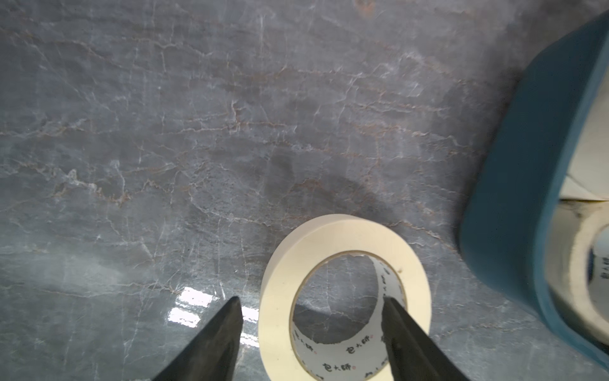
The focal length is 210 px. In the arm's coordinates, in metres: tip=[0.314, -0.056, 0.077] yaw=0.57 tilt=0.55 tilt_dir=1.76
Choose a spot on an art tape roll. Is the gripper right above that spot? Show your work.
Art tape roll: pixel (297, 359)
Going straight down, the gripper lands at: (296, 278)
Gap right in the image ≈ 0.001 m
Gap up in the image ≈ -0.047 m
Image right, in the arm's axes = (cos(yaw), sin(yaw)) = (cos(0.57), sin(0.57)) = (0.842, 0.540)
Image up, in the arm's axes = (-sin(yaw), cos(yaw)) = (-0.540, 0.842)
Move = gap right × image right + gap up × image up = 0.001 × (0.842, 0.540) + (-0.047) × (-0.540, 0.842) = (0.026, -0.039) m
New position = tip + move = (0.314, -0.056) + (0.026, -0.039) = (0.340, -0.095) m
Length of the move = √(0.026² + (-0.039)²) = 0.047 m
Lined up (within 0.02 m)? 0.047 ≥ 0.02, so no
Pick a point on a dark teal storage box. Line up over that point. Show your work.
Dark teal storage box: pixel (514, 197)
Going straight down, the gripper lands at: (296, 278)
Gap right in the image ≈ 0.149 m
Gap up in the image ≈ 0.046 m
Image right, in the arm's axes = (cos(yaw), sin(yaw)) = (cos(0.57), sin(0.57)) = (0.842, 0.540)
Image up, in the arm's axes = (-sin(yaw), cos(yaw)) = (-0.540, 0.842)
Move = gap right × image right + gap up × image up = 0.149 × (0.842, 0.540) + 0.046 × (-0.540, 0.842) = (0.101, 0.119) m
New position = tip + move = (0.314, -0.056) + (0.101, 0.119) = (0.415, 0.063) m
Length of the move = √(0.101² + 0.119²) = 0.156 m
Already lined up (within 0.02 m)? 0.156 ≥ 0.02, so no
